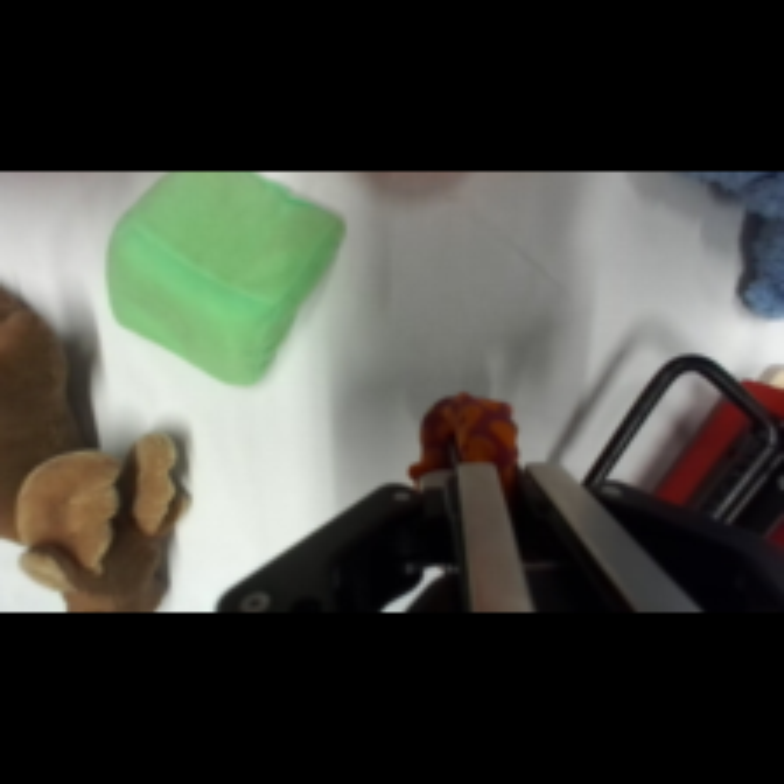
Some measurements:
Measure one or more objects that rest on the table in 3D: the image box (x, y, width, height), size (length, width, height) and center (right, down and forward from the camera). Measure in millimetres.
- green fabric cube: [108, 172, 238, 213]; [96, 74, 50]; [-77, -55, 197] mm

